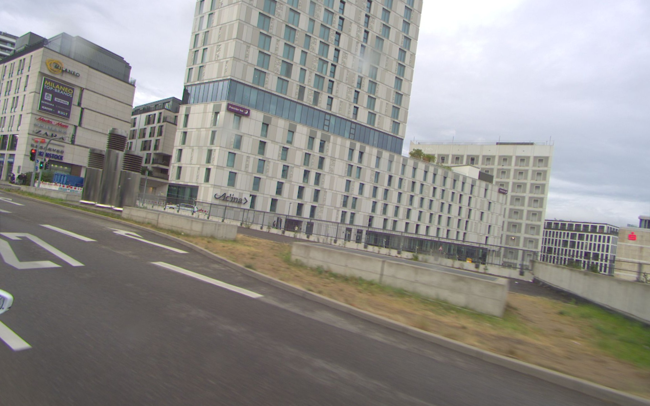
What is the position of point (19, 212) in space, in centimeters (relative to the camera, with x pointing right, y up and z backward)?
(-1177, -4, -1281)

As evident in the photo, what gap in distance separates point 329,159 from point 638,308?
55.0 metres

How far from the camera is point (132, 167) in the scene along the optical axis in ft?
54.0

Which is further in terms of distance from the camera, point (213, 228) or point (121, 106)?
point (121, 106)

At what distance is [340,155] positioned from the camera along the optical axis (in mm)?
62378

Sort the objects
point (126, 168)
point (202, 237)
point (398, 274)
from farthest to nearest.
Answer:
point (126, 168) → point (202, 237) → point (398, 274)

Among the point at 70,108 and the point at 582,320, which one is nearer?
the point at 582,320

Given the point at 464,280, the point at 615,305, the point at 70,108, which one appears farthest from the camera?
the point at 70,108

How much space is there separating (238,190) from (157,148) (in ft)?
107

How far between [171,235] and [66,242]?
14.2 ft

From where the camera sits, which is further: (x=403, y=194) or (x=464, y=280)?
(x=403, y=194)

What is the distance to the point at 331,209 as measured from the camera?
61918 mm

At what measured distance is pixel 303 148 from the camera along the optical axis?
5851 cm

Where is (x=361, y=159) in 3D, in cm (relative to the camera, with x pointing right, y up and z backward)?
(673, 997, -6536)

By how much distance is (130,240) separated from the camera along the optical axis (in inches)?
383

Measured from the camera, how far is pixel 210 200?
2015 inches

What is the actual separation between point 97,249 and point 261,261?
12.8 feet

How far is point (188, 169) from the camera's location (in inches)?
2163

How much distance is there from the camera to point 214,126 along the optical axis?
52.9 meters

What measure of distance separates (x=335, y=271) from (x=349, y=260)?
1.63ft

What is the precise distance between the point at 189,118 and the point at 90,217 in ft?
151

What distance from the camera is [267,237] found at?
19.7 meters

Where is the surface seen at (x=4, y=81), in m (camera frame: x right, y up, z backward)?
(-59.38, 23.14, -61.63)
